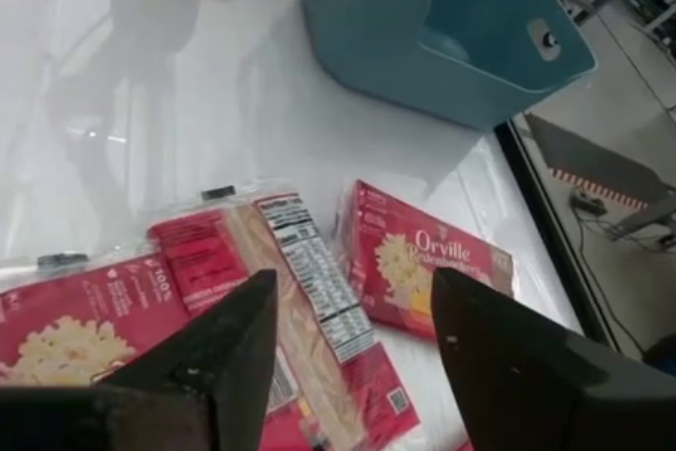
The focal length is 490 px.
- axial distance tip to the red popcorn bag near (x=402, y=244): 21.7 centimetres.
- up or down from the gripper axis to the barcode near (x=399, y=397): Down.
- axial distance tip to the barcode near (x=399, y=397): 12.4 centimetres.
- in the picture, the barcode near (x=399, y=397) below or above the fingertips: Below.
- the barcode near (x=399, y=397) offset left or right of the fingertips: 4.2 centimetres to the right.
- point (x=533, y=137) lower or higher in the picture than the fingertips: Higher.
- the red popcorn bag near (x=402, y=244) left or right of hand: Right.
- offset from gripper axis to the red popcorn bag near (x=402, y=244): 5.7 centimetres to the right, 9.2 centimetres down.
